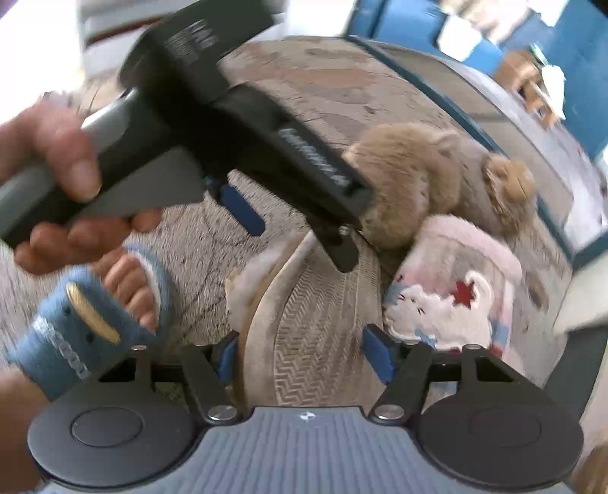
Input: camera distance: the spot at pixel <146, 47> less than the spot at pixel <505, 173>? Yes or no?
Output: yes
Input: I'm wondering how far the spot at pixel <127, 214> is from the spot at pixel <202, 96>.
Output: 2.4 inches
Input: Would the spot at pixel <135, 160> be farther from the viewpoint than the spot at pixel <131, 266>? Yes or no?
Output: no
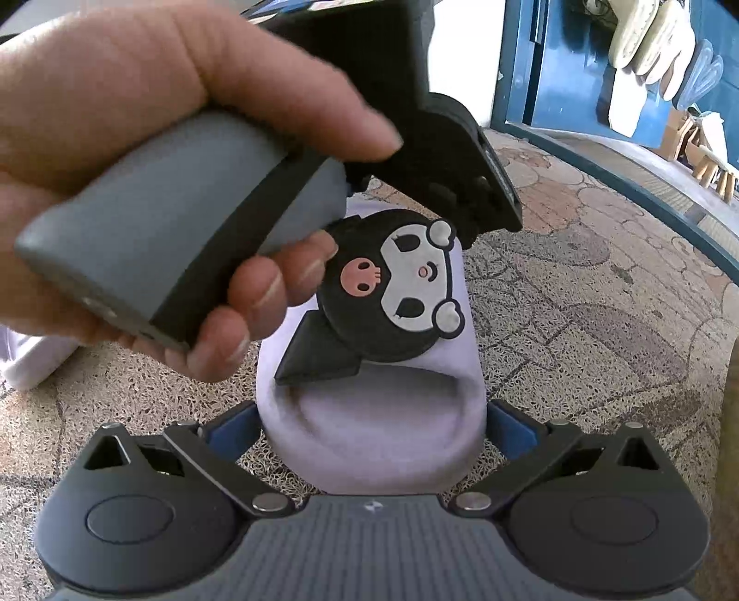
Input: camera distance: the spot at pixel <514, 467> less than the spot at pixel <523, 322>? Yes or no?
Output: yes
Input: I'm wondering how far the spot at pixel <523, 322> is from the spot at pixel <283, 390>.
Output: 6.3 inches
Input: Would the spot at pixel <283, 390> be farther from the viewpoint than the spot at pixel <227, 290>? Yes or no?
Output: yes
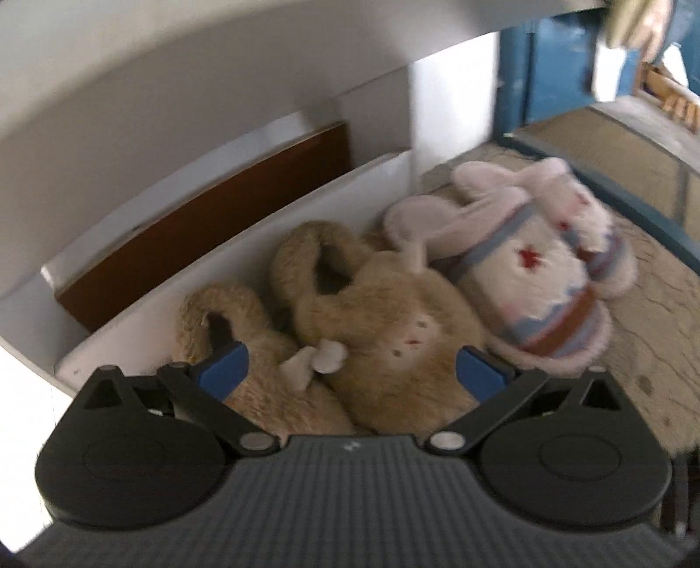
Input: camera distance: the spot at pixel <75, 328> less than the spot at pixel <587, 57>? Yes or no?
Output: yes
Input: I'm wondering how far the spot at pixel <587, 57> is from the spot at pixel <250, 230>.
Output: 32.1 inches
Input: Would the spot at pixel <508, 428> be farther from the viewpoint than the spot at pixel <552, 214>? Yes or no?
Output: no
